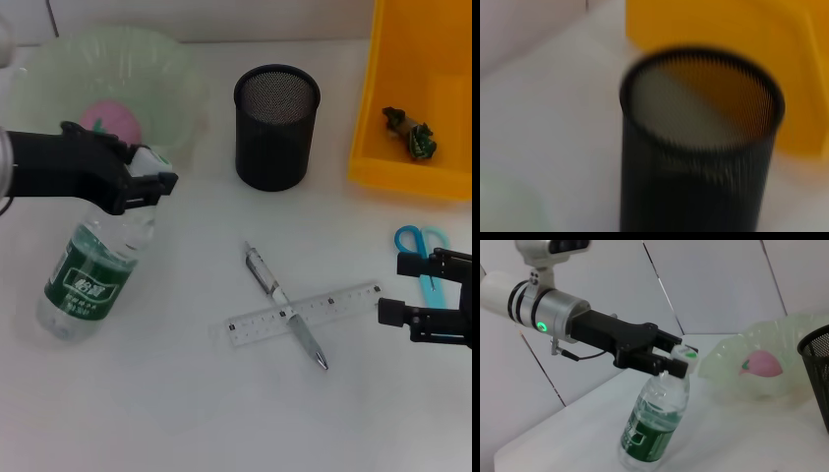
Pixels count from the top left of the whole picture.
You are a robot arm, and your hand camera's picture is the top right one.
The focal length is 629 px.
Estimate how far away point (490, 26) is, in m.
0.47
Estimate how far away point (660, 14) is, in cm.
46.5
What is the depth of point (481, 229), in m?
0.33
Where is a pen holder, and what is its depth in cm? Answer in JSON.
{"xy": [699, 167], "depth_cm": 29.4}
